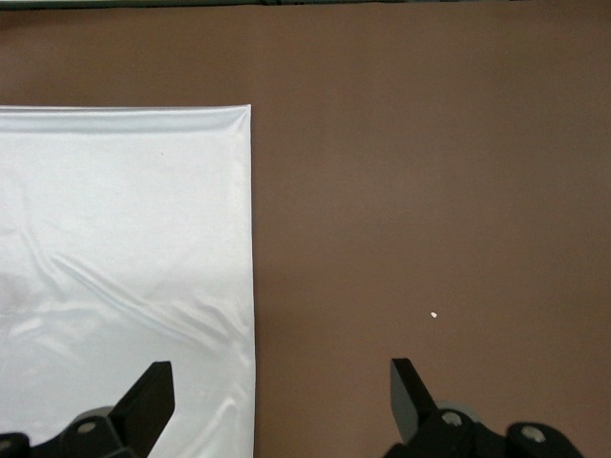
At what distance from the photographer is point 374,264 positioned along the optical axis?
20.95 inches

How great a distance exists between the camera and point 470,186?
528mm

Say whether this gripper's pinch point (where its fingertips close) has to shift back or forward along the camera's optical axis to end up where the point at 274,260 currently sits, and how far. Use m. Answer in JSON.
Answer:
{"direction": "forward", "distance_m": 0.374}

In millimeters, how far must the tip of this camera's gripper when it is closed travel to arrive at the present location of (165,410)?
50

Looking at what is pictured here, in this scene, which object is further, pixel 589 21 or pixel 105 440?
pixel 589 21

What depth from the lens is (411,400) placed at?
0.385 feet

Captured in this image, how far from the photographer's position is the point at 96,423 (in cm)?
10.5

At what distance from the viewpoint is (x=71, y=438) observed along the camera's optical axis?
0.323 feet

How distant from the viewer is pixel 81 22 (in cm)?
56.1

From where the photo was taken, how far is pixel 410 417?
11.9cm

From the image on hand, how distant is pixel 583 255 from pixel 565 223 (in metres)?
0.05

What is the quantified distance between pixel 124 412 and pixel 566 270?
1.964 feet

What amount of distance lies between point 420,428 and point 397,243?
44.3 cm

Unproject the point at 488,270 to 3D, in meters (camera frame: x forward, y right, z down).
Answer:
(0.530, 0.260, 0.058)

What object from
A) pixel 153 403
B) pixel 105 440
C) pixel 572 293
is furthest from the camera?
pixel 572 293

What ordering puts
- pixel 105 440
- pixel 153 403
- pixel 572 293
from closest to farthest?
1. pixel 105 440
2. pixel 153 403
3. pixel 572 293

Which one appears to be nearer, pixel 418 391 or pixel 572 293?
pixel 418 391

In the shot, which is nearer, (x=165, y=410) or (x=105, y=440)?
(x=105, y=440)

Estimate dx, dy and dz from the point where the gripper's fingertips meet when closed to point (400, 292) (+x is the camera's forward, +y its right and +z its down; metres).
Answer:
(0.366, 0.143, 0.029)

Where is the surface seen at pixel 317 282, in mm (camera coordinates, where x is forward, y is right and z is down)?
(535, 14, 76)

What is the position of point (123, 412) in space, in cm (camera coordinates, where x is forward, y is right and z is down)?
(11.3, -5.7, 5.6)

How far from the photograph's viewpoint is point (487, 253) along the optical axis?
0.53 metres

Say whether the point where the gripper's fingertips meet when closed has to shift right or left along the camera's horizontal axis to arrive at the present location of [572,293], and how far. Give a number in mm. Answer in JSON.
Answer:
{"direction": "right", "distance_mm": 393}

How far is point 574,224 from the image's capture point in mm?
529

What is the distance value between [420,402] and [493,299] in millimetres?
476

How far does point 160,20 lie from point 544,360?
2.487 ft
